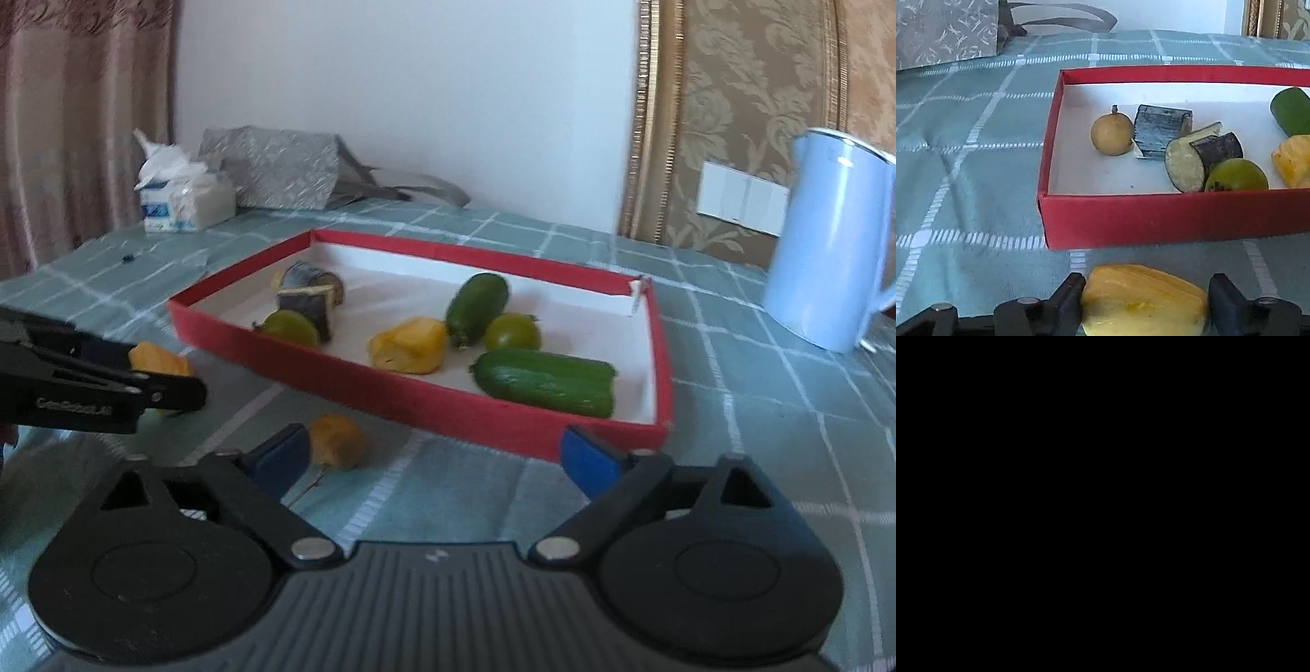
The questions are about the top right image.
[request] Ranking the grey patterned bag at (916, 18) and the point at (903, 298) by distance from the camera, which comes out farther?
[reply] the grey patterned bag at (916, 18)
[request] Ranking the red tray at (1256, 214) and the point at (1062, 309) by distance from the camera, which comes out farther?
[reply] the red tray at (1256, 214)
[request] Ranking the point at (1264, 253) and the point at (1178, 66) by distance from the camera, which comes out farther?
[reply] the point at (1178, 66)
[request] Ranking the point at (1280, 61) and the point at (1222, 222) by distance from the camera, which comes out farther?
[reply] the point at (1280, 61)
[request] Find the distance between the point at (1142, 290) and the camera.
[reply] 12.8 cm
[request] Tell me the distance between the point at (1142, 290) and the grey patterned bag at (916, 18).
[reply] 47.5 cm
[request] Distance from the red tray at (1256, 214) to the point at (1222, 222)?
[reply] 1.8 cm
